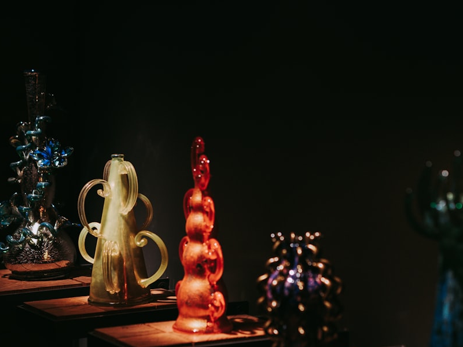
Q: Does the dark purple glass sculpture at pixel (300, 302) lie farther from the camera than the spot at pixel (70, 52)? Return a boolean.
A: false
Q: Which one is closer up, the teal glass sculpture at pixel (35, 196) or the red glass sculpture at pixel (200, 258)?
A: the red glass sculpture
Q: Is the camera closer to the spot at pixel (452, 67) than to the yellow glass sculpture at pixel (118, 239)? Return a boolean.
A: true
